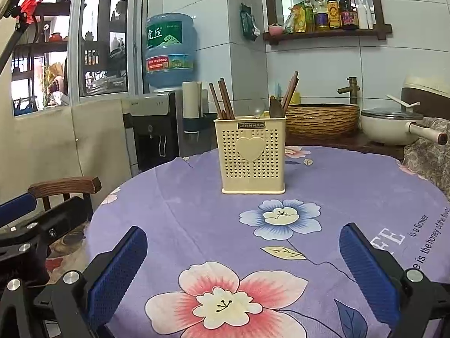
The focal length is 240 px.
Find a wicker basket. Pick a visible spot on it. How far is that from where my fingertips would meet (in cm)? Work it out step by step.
Where the fingertips would meet: pixel (245, 224), depth: about 12.9 cm
Wicker basket: pixel (308, 120), depth: about 98.8 cm
Forward = object depth - fingertip depth = 98.8 - 12.9 = 85.9 cm
Right of the fingertips: about 27.2 cm
Down from the fingertips: about -19.3 cm
Straight-line distance = sqrt(forward^2 + right^2 + down^2) = sqrt(85.9^2 + 27.2^2 + (-19.3)^2) = 92.1 cm
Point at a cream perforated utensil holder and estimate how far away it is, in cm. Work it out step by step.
Position in the image: (252, 145)
Edges: (219, 154), (284, 155)
Apparent size = sqrt((284 - 219)^2 + (155 - 154)^2) = 65 px
Physical size: about 13.1 cm
Distance = focal length * physical size / apparent size = 240 * 13.1 / 65 = 48.4 cm
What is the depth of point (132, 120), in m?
1.189
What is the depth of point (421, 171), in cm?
73.3
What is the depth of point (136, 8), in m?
1.133
